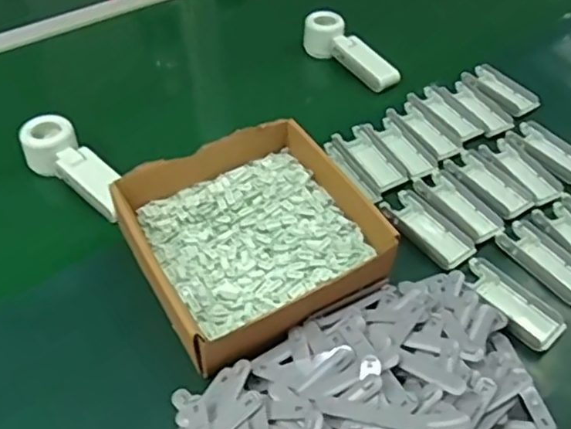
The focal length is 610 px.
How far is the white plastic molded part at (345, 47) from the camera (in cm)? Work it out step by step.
Edge pixels: (307, 15), (385, 90)
Physical span ≈ 15.4 cm
Apparent span = √((385 − 307)² + (90 − 15)²) = 108 px
Depth = focal length × physical span ÷ apparent span = 610 × 15.4 ÷ 108 = 87.0 cm
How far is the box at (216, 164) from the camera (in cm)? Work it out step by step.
Edge pixels: (153, 294), (355, 183)
Physical span ≈ 22.5 cm
Apparent span = √((355 − 153)² + (294 − 183)²) = 230 px
Depth = focal length × physical span ÷ apparent span = 610 × 22.5 ÷ 230 = 59.7 cm
